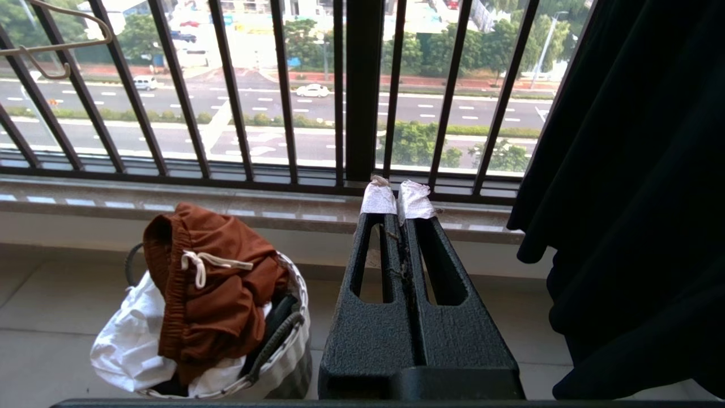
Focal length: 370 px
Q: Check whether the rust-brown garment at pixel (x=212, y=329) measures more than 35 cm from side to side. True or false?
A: False.
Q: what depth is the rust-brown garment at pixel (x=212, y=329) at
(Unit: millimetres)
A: Approximately 633 mm.
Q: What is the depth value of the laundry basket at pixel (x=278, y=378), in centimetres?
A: Approximately 70.7 cm.
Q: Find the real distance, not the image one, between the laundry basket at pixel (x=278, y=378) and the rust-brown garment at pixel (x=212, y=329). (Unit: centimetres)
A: Approximately 17.0 cm.
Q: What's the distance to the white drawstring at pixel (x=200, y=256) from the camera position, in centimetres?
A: Approximately 67.4 cm.
